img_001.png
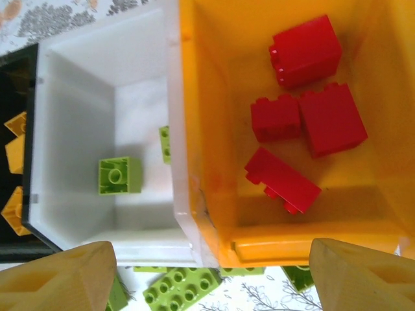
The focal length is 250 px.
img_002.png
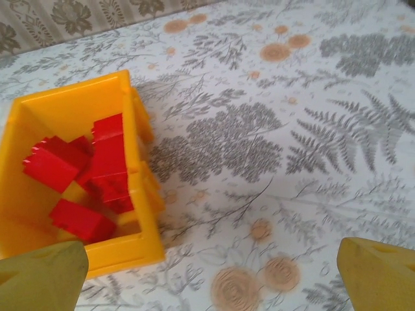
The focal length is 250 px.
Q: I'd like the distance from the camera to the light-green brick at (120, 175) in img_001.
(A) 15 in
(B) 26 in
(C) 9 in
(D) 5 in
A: C
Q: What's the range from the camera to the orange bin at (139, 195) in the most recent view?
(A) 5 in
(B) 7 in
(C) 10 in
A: B
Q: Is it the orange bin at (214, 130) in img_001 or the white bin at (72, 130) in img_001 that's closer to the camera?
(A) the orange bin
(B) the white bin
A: A
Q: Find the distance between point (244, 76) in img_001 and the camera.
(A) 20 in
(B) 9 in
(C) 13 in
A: B
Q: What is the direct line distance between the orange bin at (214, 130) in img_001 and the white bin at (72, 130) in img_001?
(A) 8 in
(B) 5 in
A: B
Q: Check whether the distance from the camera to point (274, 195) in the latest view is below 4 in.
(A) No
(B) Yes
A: A
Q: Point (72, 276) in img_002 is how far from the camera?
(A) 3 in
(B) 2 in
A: A
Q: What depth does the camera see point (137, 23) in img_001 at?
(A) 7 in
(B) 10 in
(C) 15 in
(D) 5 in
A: A
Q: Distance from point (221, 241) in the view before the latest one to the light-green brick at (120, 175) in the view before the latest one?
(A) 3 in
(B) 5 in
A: B
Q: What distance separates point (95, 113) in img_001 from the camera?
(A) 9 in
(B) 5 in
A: A
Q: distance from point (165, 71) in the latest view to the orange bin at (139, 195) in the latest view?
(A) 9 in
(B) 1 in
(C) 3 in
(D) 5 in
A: A
